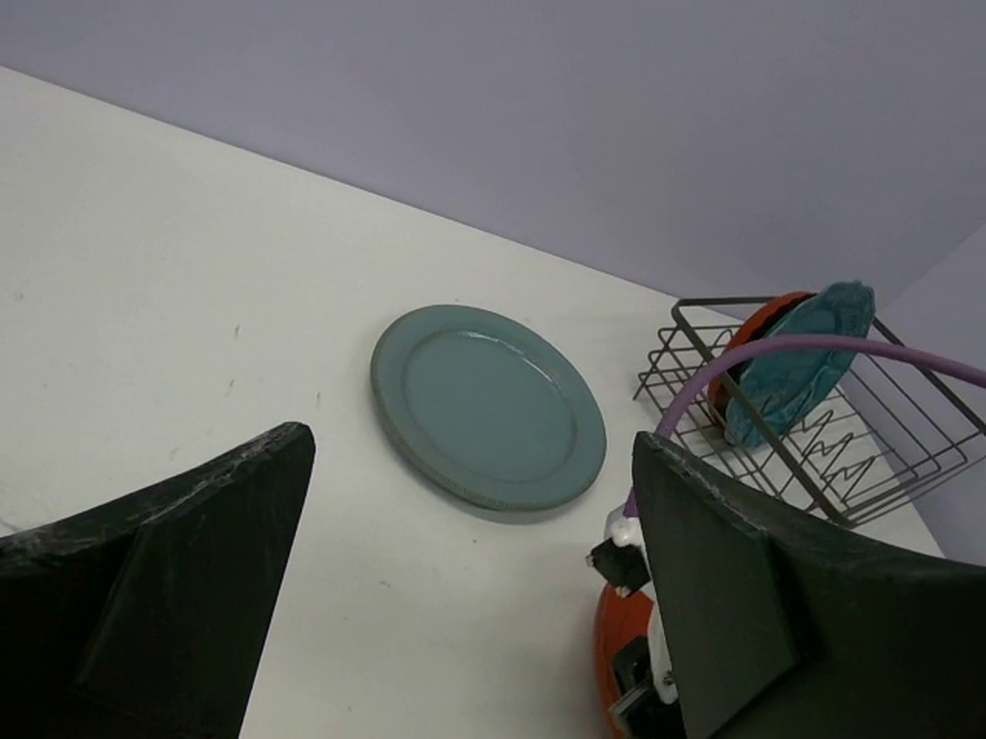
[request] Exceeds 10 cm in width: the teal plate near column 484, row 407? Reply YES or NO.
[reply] YES
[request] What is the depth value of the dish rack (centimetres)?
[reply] 82.5 cm
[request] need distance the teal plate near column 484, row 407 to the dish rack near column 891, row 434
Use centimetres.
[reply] 63.4 cm
